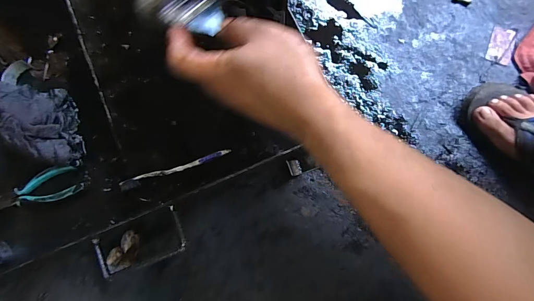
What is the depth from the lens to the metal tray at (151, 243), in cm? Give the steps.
Edges: (97, 259), (181, 225)
Physical size parallel to the image plane ≈ 13.6 cm
Apparent size = √((181 - 97)² + (259 - 225)²) = 91 px
Focal length ≈ 300 px
Depth = focal length · physical size / apparent size = 300 · 13.6 / 91 = 44.8 cm
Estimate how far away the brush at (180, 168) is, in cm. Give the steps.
Edges: (119, 187), (230, 149)
Physical size parallel to the image plane ≈ 18.7 cm
Apparent size = √((230 - 119)² + (187 - 149)²) = 117 px
Depth = focal length · physical size / apparent size = 300 · 18.7 / 117 = 47.9 cm
